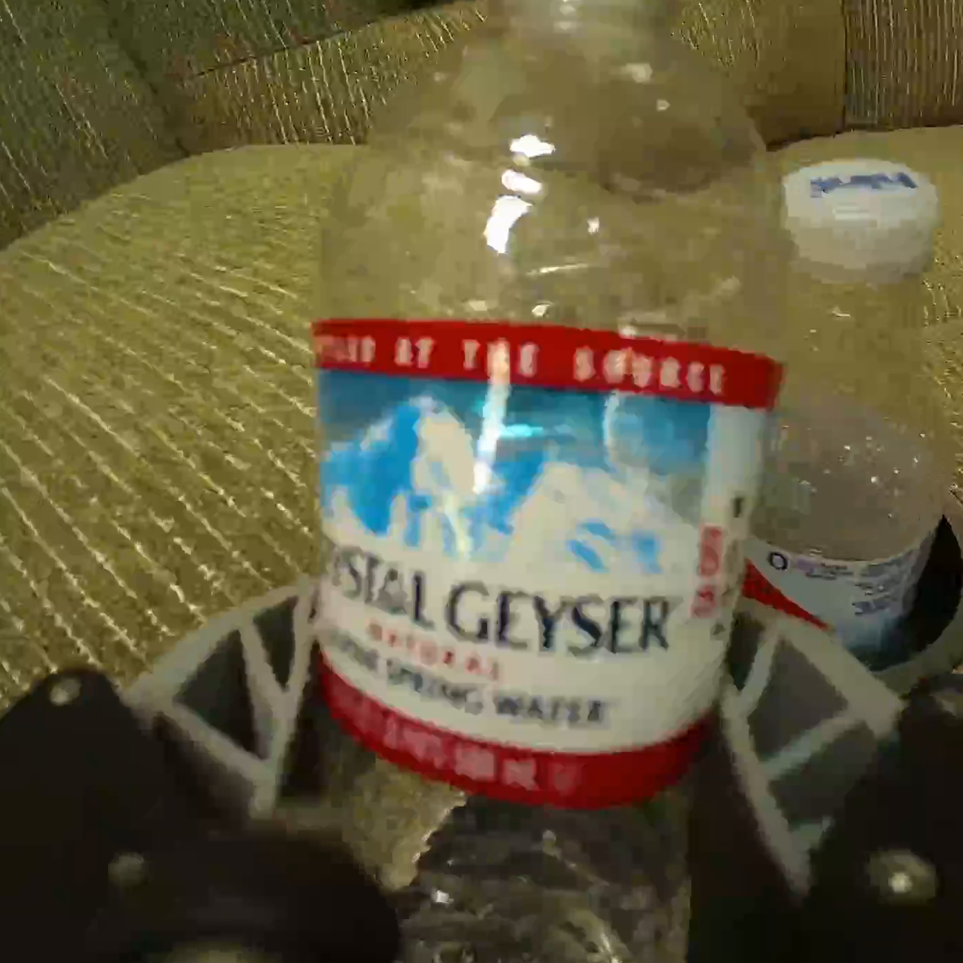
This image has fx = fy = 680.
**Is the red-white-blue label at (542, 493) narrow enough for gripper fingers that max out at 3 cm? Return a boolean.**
False

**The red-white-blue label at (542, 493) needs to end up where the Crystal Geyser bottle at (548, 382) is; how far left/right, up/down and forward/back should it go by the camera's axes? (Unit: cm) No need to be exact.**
0 cm right, then 1 cm up, then 0 cm back.

